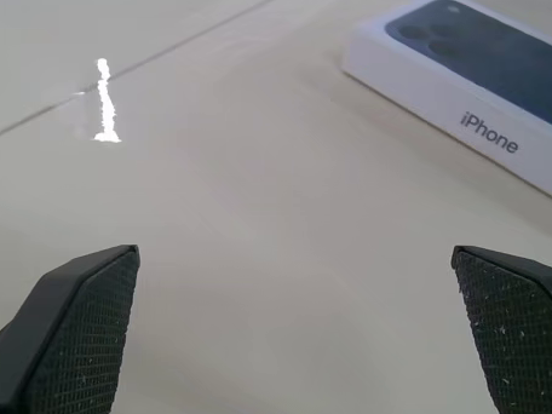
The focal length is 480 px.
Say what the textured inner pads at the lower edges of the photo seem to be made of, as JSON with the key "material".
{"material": "rubber"}
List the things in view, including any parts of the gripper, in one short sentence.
There is a white iPhone box at the upper right and two black gripper fingers at the lower corners.
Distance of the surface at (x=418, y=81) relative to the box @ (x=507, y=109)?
roughly 46 mm
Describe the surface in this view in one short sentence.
It is a glossy, pale off-white surface with a dark seam running across it, like large tiles.
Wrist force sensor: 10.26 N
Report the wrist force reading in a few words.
10.26 N
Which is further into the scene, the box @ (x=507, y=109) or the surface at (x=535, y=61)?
the surface at (x=535, y=61)
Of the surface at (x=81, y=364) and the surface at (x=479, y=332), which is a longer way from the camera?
the surface at (x=479, y=332)
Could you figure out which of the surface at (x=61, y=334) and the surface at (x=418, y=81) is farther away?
the surface at (x=418, y=81)
